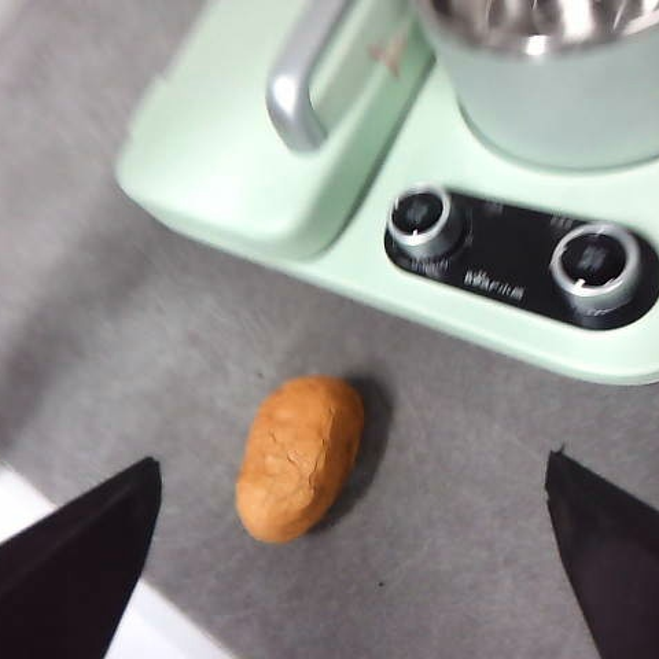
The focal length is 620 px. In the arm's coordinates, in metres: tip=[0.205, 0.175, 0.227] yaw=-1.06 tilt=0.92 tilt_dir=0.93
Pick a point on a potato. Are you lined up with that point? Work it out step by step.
Potato: at (301, 456)
Going straight down, the gripper lands at: (562, 561)
Offset right in the picture ≈ -0.112 m
Offset up in the picture ≈ 0.049 m
Picture right, in the arm's axes = (cos(yaw), sin(yaw)) = (cos(-1.06), sin(-1.06)) = (0.489, -0.872)
Picture up, in the arm's axes = (-sin(yaw), cos(yaw)) = (0.872, 0.489)
Move = offset right × picture right + offset up × picture up = -0.112 × (0.489, -0.872) + 0.049 × (0.872, 0.489) = (-0.012, 0.122) m
Goal = tip + move = (0.205, 0.175) + (-0.012, 0.122) = (0.193, 0.297) m
Distance to move = √((-0.012)² + 0.122²) = 0.123 m
Lined up (within 0.02 m)? 0.123 ≥ 0.02, so no
